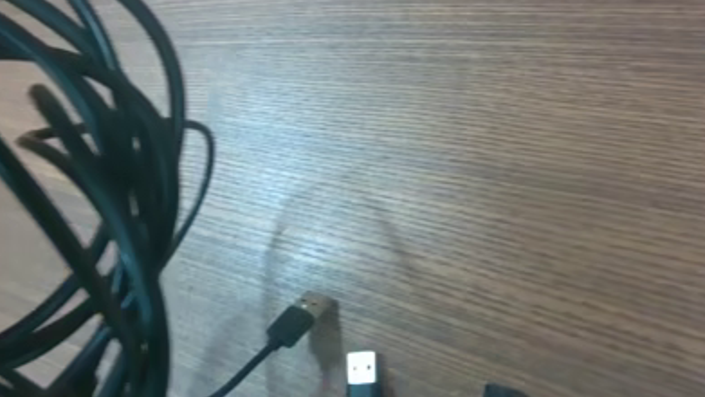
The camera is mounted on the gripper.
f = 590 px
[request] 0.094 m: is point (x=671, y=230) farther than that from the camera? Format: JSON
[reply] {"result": true}
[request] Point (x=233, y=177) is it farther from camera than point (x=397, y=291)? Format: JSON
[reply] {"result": true}
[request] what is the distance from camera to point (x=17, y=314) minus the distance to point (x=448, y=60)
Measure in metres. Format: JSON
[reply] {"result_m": 0.079}
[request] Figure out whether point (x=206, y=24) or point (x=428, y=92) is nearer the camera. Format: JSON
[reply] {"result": "point (x=428, y=92)"}
